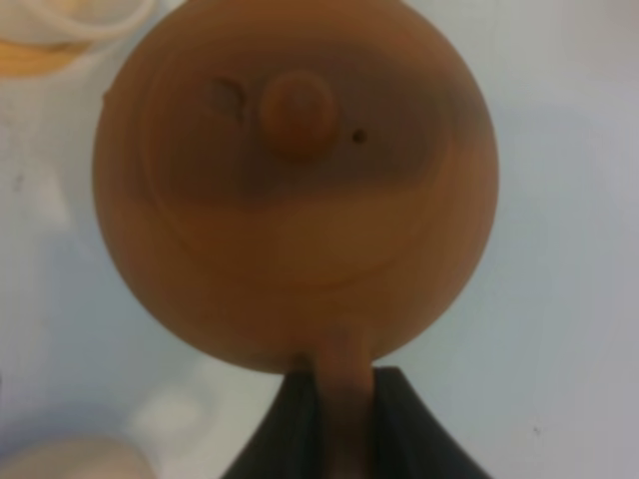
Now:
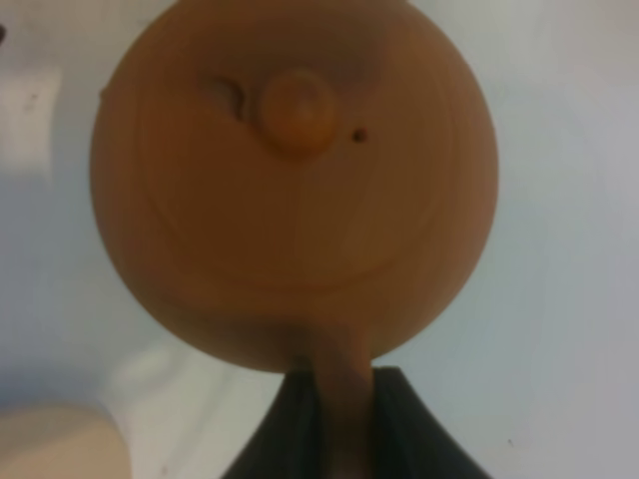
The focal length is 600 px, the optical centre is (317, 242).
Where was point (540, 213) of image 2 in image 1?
[522, 203]
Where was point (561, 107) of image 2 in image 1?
[524, 101]
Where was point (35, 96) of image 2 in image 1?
[17, 176]
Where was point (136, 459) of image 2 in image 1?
out of view
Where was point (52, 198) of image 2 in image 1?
[47, 258]
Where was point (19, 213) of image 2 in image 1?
[19, 275]
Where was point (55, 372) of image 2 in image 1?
[75, 409]
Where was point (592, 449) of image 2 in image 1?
[617, 425]
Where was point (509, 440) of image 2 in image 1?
[532, 427]
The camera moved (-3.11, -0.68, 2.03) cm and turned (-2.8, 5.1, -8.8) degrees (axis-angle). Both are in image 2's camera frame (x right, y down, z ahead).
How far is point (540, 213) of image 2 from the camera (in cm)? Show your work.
Same point in image 1: (522, 203)
Lens distortion: small
Without the rotation = (522, 203) rotated by (2.8, -5.1, 8.8) degrees = (470, 202)
Parallax in x = 470 - 540 = -70 px
Pixels from centre = 470 - 317 = 153 px
Depth = (focal length × move right - pixels from centre × move ahead) / parallax = (600 × (-3.11) - 153 × 2.03) / (-70) = (-1866 - 310.59) / (-70) = -2176.59 / (-70) = 31.1 cm
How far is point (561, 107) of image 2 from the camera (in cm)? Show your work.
Same point in image 1: (524, 101)
Lens distortion: small
Without the rotation = (524, 101) rotated by (2.8, -5.1, 8.8) degrees = (489, 103)
Parallax in x = 489 - 561 = -72 px
Pixels from centre = 489 - 317 = 172 px
Depth = (focal length × move right - pixels from centre × move ahead) / parallax = (600 × (-3.11) - 172 × 2.03) / (-72) = (-1866 - 349.16) / (-72) = -2215.16 / (-72) = 30.8 cm
